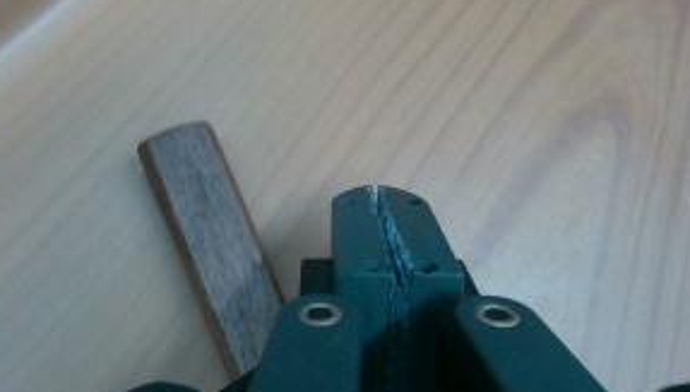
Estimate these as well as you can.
Operator: Order point (433,232) and point (467,34) by distance to the camera: which is closest? Tell me briefly.
Robot: Point (433,232), I think.
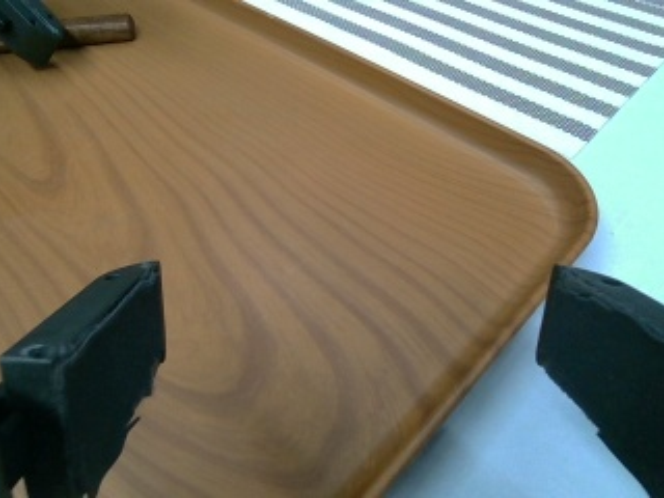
Operator: Order point (422,274) and point (621,345) by distance to the camera: which is closest? Tell me briefly.
Robot: Point (621,345), I think.
